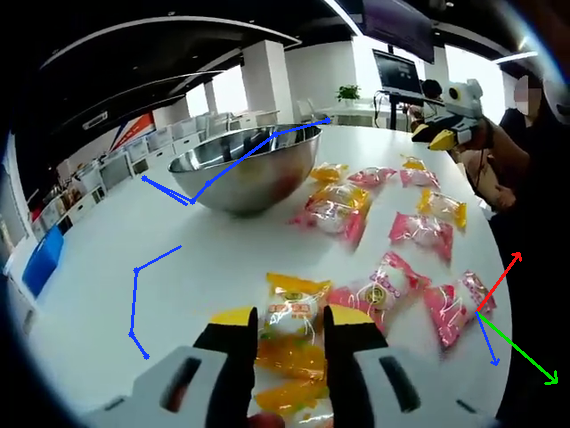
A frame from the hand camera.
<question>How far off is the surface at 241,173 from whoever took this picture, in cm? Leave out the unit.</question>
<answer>15.1</answer>
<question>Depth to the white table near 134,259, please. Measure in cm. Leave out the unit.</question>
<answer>19.0</answer>
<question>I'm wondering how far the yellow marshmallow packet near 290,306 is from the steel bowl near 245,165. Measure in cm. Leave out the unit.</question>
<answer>11.2</answer>
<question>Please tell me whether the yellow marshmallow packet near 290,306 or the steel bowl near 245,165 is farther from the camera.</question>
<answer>steel bowl</answer>
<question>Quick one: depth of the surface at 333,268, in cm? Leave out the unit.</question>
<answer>15.3</answer>
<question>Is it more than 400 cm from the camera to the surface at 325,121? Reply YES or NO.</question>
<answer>NO</answer>
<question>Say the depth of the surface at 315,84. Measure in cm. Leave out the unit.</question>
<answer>385.8</answer>
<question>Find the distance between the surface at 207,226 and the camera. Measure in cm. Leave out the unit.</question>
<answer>23.1</answer>
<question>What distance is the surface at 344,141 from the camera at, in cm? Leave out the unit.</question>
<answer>49.6</answer>
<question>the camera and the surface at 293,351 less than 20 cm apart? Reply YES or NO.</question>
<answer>YES</answer>
